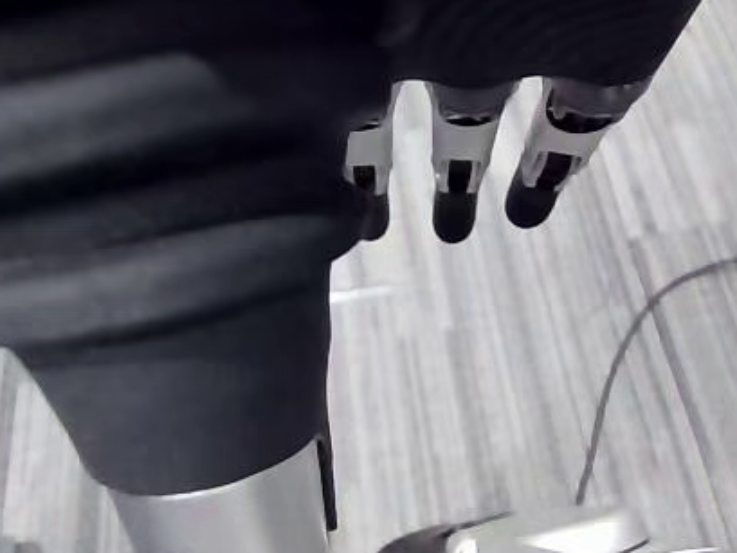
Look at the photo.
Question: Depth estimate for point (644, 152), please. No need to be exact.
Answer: about 0.80 m

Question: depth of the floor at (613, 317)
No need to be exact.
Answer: about 0.69 m

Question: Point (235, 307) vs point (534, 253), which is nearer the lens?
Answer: point (235, 307)

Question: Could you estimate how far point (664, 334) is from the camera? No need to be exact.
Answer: about 0.68 m

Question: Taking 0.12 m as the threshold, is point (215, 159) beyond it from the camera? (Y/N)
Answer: N

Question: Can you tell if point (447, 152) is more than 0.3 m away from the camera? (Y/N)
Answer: N

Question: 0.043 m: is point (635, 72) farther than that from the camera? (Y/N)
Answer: Y

